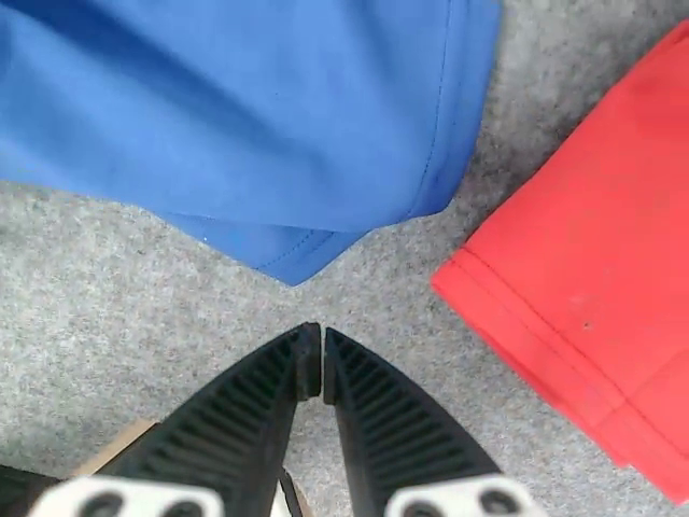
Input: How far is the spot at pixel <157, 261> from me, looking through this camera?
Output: about 213 millimetres
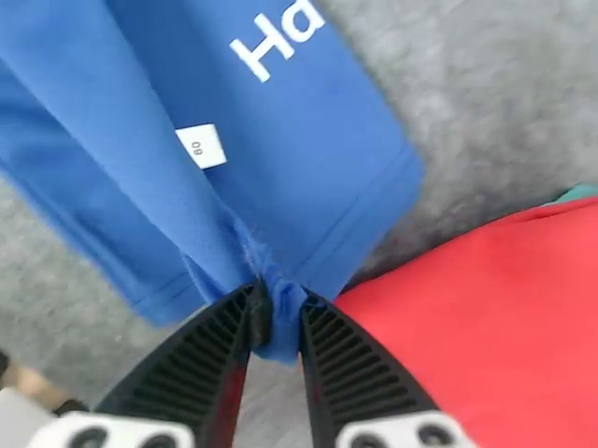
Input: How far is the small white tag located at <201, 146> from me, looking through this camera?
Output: about 180 millimetres
